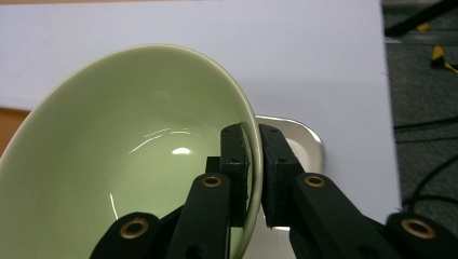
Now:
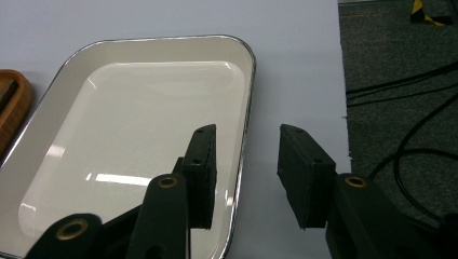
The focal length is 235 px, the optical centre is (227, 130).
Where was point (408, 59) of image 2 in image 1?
[427, 104]
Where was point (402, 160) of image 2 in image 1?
[417, 205]
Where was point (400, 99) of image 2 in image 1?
[417, 143]
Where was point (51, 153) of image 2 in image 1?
hidden
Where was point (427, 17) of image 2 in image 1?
[447, 64]
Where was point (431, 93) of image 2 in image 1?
[449, 140]
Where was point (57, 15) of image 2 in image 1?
hidden
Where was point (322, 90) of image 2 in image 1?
[379, 179]
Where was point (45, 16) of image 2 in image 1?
hidden
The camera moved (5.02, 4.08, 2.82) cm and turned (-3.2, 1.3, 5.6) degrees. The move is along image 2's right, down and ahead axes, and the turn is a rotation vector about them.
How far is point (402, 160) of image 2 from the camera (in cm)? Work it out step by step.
Match in image 1: (417, 205)
Lens distortion: small
Without the rotation = (417, 205) rotated by (3.2, -1.3, -5.6) degrees = (411, 172)
Disparity in y = 172 − 160 = 12 px
Pixels from centre = 172 − 130 = 42 px
Depth = (focal length × move down − pixels from centre × move ahead) / disparity = (235 × 4.08 − 42 × 2.82) / 12 = (958.8 − 118.44) / 12 = 840.36 / 12 = 70.0 cm
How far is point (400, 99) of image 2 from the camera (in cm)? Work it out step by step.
Match in image 1: (417, 143)
Lens distortion: small
Without the rotation = (417, 143) rotated by (3.2, -1.3, -5.6) degrees = (408, 112)
Disparity in y = 112 − 99 = 13 px
Pixels from centre = 112 − 130 = -18 px
Depth = (focal length × move down − pixels from centre × move ahead) / disparity = (235 × 4.08 − (-18) × 2.82) / 13 = (958.8 − (-50.76)) / 13 = 1009.56 / 13 = 77.7 cm
